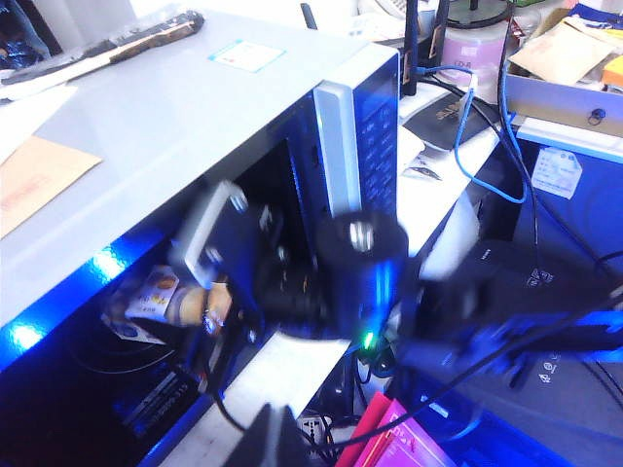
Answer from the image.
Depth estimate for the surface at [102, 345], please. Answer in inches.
19 inches
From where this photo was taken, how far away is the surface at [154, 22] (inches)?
18 inches
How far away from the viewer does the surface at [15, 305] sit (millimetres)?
247 millimetres
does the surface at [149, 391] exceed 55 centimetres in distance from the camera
nope
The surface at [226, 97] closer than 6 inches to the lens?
nope
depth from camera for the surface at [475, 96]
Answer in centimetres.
75 centimetres
